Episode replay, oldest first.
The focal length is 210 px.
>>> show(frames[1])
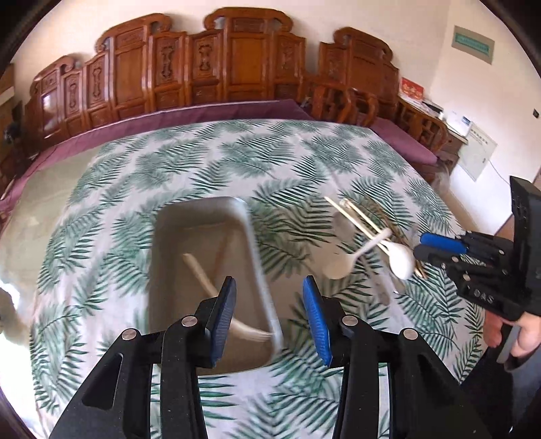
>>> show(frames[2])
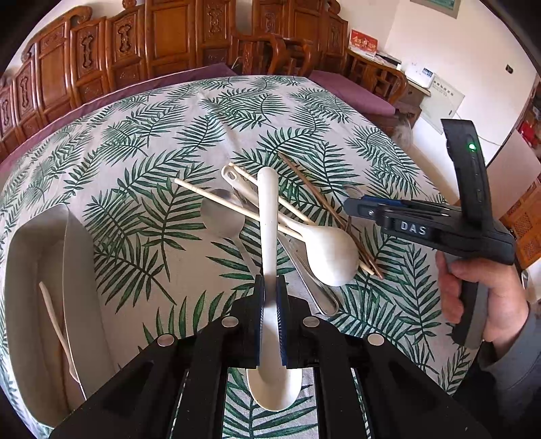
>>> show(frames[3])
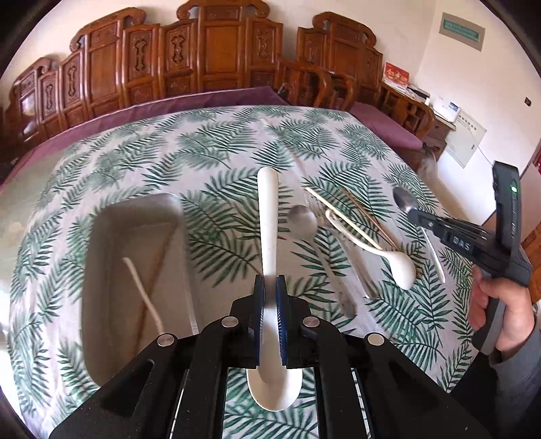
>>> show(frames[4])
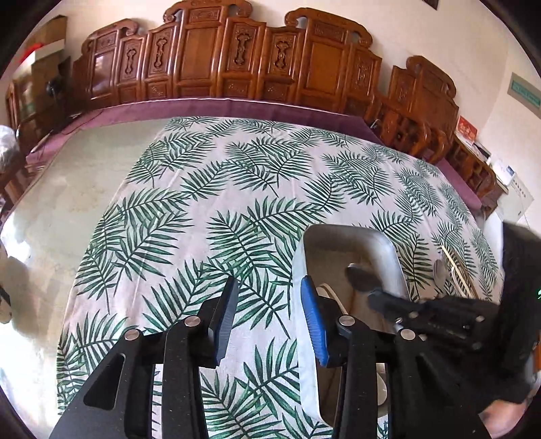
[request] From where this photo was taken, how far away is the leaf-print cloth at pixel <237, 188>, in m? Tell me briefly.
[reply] Approximately 0.322 m.
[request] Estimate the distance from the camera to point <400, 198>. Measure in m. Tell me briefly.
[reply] It's 0.389 m away.
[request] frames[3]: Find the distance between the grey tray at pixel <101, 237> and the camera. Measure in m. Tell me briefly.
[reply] It's about 0.192 m away.
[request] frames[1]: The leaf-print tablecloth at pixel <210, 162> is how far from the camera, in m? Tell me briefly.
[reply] Looks like 0.408 m.
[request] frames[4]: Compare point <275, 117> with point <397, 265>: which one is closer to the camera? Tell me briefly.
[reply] Closer: point <397, 265>
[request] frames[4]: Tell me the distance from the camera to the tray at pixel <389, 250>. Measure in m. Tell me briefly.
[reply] I'd say 0.227 m.
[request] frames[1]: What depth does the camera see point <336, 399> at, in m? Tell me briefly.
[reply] 0.164 m from the camera.
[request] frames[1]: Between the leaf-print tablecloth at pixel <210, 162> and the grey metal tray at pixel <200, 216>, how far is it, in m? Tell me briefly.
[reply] Best guess: 0.181 m.
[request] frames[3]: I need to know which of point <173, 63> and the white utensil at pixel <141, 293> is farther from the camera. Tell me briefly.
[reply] It's point <173, 63>.
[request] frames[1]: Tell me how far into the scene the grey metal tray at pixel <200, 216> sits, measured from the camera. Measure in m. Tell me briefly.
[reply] I'd estimate 0.277 m.
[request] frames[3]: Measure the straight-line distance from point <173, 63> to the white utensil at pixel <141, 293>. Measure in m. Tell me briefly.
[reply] Around 1.183 m.
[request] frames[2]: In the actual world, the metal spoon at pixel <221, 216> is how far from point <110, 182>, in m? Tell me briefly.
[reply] Estimated: 0.168 m.
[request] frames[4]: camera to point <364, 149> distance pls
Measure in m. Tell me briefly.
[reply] Looks like 0.510 m.
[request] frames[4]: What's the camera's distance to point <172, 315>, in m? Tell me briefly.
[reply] Point <172, 315> sits about 0.187 m away.
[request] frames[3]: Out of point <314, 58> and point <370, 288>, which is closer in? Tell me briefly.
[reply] Point <370, 288> is the nearer one.
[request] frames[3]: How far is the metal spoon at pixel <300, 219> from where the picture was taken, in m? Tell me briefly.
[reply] Approximately 0.292 m.
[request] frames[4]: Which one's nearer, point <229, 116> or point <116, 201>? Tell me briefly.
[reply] point <116, 201>
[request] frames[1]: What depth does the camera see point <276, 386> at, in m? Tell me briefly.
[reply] 0.174 m or so.
